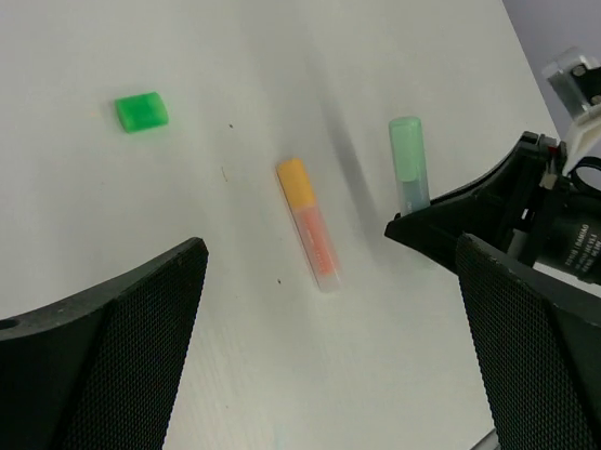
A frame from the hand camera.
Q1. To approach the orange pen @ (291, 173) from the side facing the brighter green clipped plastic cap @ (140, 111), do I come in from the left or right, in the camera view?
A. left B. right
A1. A.

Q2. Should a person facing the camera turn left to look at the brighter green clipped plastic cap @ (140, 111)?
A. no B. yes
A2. A.

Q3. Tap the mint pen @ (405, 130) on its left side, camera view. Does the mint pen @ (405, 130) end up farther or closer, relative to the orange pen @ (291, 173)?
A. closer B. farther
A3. B.

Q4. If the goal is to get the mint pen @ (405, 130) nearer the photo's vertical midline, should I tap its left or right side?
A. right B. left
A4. A.

